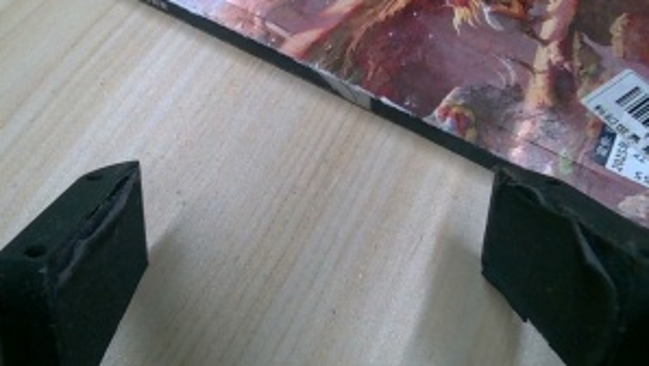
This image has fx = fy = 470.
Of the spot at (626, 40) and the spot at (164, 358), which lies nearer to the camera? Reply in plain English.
Closer: the spot at (164, 358)

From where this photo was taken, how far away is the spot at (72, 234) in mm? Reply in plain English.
63 millimetres.

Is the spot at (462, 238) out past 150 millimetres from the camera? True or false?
False.

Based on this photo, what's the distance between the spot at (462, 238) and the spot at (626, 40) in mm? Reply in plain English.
80 millimetres or so.

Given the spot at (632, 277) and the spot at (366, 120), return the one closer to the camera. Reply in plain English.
It looks like the spot at (632, 277) is nearer.

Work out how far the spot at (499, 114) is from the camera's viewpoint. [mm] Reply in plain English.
Estimated at 124 millimetres.

